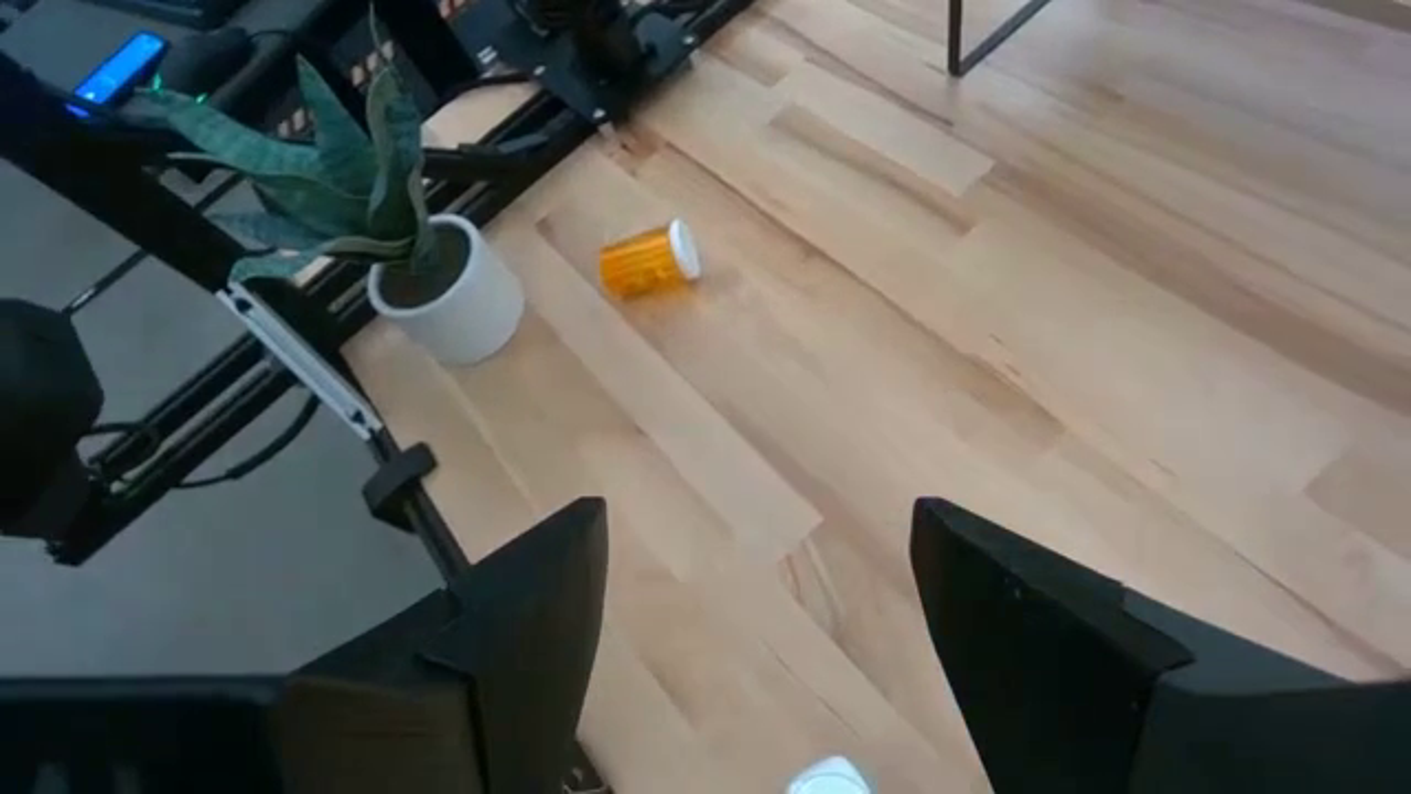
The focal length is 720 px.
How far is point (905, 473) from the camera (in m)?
0.434
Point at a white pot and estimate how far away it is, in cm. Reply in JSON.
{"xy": [453, 298], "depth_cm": 51.9}
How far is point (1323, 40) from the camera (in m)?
0.485
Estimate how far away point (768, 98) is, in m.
0.615
